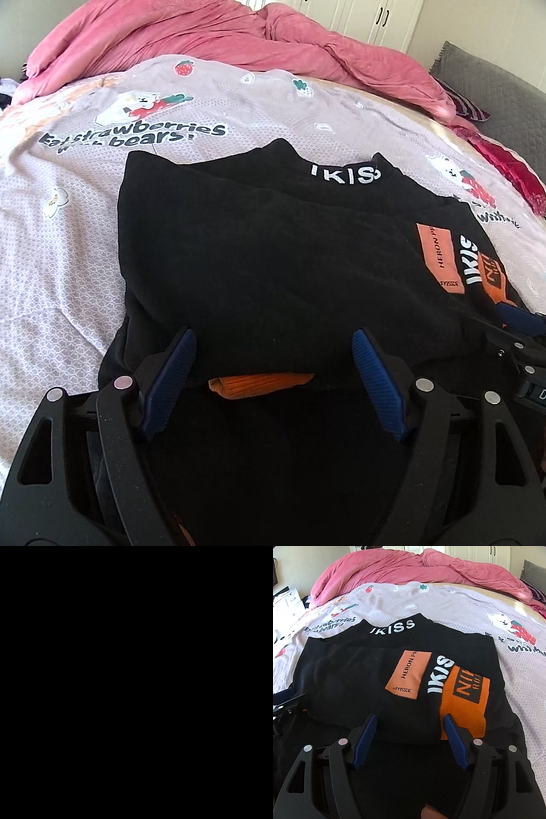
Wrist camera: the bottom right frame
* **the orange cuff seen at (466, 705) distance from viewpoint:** 12.2 centimetres
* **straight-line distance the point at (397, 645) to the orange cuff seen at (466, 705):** 14.5 centimetres
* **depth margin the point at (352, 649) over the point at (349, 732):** 8.7 centimetres
